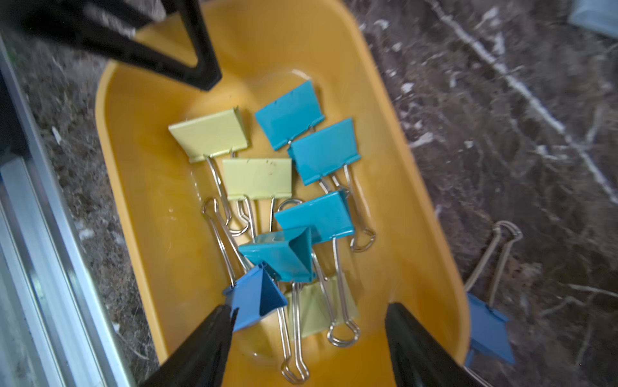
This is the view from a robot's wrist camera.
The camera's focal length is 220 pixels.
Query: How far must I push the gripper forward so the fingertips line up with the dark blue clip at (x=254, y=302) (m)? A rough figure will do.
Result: Something like 0.03 m.
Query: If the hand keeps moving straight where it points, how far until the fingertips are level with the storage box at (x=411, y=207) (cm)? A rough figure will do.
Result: 5 cm in the pointing direction.
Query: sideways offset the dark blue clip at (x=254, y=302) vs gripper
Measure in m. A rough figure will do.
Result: About 0.03 m to the left, I think.
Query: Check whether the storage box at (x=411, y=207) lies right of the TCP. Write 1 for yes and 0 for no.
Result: 1
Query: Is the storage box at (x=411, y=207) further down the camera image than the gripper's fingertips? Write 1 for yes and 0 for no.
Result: 0.
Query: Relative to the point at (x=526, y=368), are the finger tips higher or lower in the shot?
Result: The finger tips are higher in the shot.
